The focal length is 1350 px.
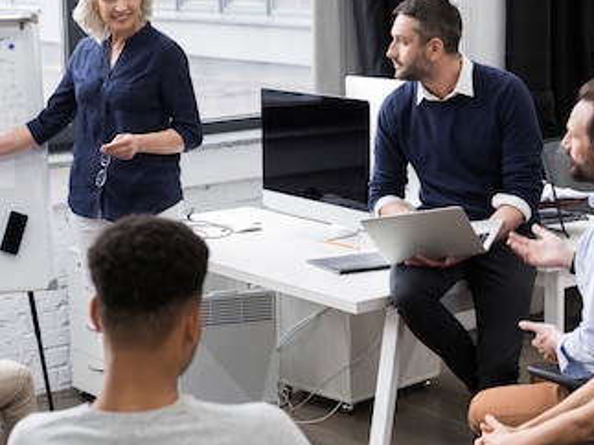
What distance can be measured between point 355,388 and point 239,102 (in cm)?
145

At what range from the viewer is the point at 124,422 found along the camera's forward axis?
1705mm

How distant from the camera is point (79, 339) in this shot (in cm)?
467

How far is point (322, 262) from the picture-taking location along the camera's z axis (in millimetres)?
3759

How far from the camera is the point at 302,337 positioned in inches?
181

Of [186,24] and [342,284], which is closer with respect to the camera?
[342,284]

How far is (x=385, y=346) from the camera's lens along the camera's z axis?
3556mm

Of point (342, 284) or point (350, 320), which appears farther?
point (350, 320)

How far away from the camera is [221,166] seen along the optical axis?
5.03 metres

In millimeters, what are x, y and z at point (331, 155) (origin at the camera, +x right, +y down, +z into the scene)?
(101, -196, 3954)

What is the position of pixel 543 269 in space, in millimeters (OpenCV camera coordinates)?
(671, 128, 3747)

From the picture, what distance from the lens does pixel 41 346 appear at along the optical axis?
13.9ft

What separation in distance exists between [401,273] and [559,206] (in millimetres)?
987

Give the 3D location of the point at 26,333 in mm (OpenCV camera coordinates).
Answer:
(-937, 387, 4647)

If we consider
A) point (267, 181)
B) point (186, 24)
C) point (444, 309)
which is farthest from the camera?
point (186, 24)

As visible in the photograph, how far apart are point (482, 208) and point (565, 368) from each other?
3.27 feet

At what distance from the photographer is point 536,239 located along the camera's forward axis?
147 inches

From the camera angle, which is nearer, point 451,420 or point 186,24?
point 451,420

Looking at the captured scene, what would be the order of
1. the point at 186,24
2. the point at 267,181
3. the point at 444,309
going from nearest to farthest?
the point at 444,309 < the point at 267,181 < the point at 186,24

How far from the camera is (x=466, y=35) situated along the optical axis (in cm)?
544

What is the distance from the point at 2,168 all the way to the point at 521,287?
157cm

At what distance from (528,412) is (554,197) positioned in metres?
1.46

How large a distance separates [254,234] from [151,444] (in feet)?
8.13
